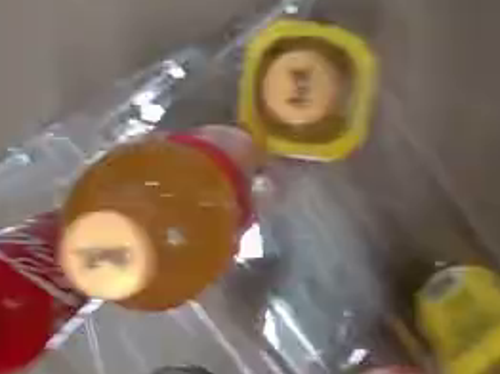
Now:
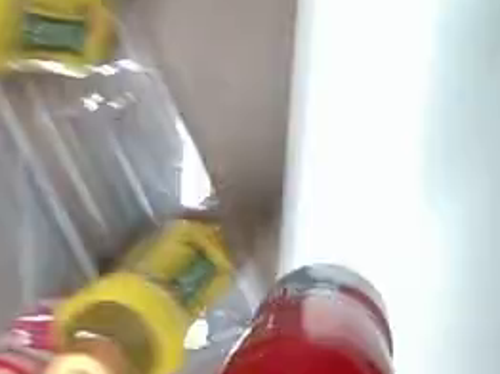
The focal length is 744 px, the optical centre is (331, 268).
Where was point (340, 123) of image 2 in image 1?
out of view
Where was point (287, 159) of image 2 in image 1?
out of view
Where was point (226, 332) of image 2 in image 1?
out of view
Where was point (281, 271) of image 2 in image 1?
out of view
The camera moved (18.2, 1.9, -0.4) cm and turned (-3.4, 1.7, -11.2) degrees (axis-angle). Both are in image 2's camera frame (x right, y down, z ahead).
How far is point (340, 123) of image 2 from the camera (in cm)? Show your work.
Same point in image 1: out of view, so can't triangulate
Estimated depth ≈ 50.8 cm
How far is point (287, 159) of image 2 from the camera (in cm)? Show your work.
Same point in image 1: out of view, so can't triangulate
Estimated depth ≈ 51.8 cm
